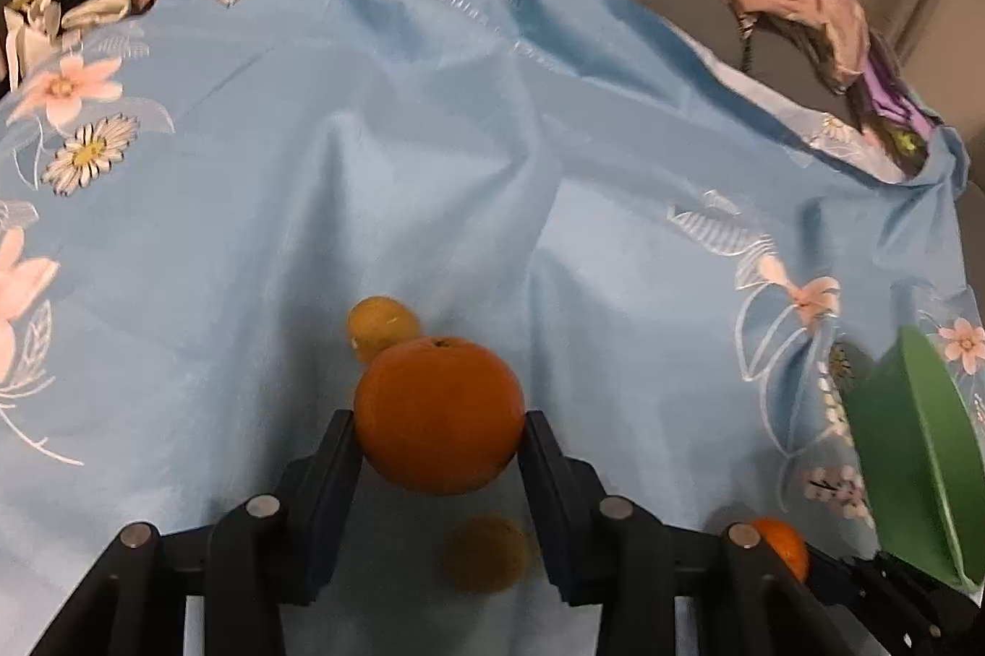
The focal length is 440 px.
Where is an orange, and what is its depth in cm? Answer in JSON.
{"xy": [437, 404], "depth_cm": 10.1}
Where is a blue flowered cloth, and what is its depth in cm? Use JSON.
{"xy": [103, 332], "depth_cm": 13.6}
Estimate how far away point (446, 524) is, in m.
0.134
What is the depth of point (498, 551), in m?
0.116
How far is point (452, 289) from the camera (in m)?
0.180
